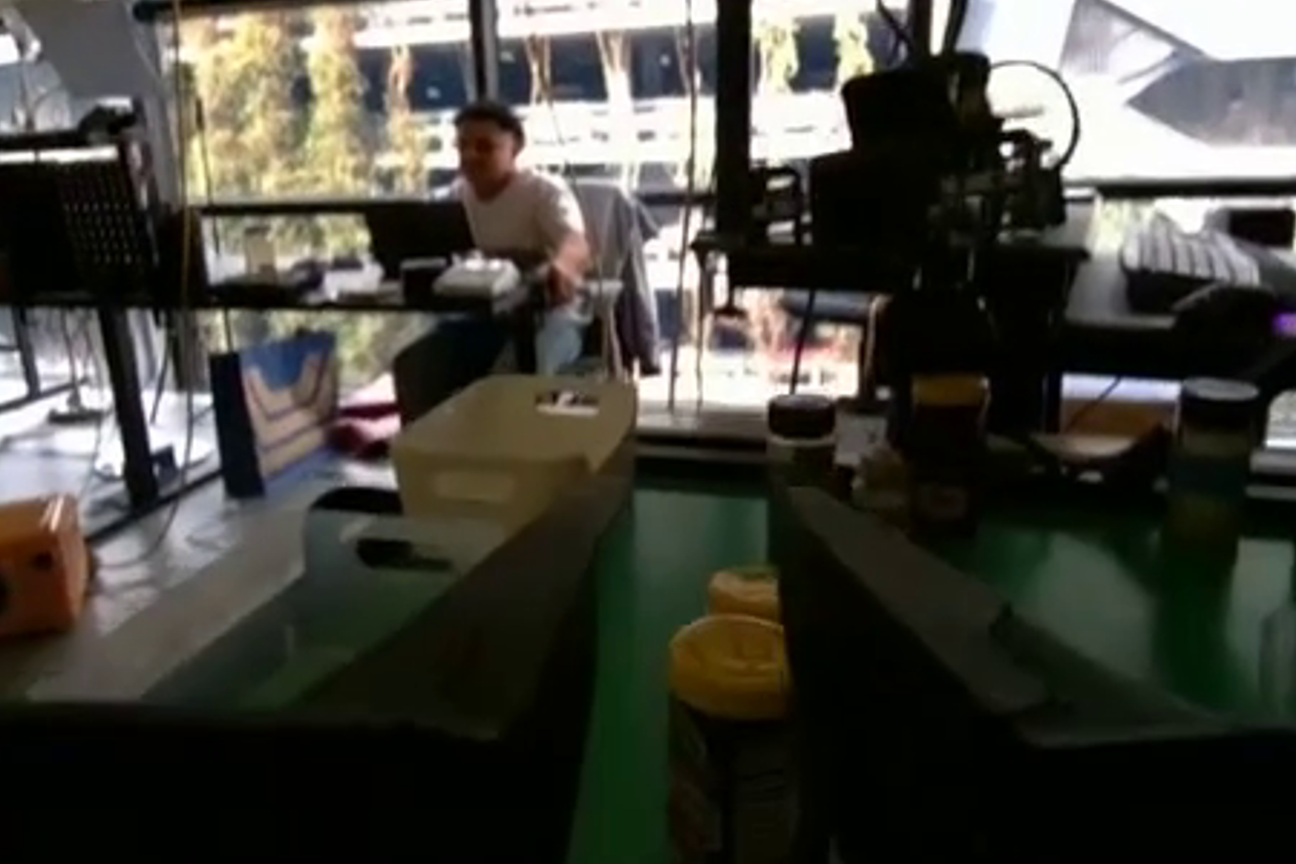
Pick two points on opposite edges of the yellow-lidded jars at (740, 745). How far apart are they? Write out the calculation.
Physical size ~ 3.9 cm
Opposite edges: (672, 745), (790, 745)
Size in pixels = 790 - 672 = 118 px
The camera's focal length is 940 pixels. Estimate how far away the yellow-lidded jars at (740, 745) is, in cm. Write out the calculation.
Depth = focal length * physical size / size in pixels = 940 * 3.9 / 118 = 31.1 cm
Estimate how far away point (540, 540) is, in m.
0.089
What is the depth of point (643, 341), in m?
3.259
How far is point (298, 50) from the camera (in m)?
3.478
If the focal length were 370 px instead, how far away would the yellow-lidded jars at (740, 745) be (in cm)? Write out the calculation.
Depth = focal length * physical size / size in pixels = 370 * 3.9 / 118 = 12.2 cm
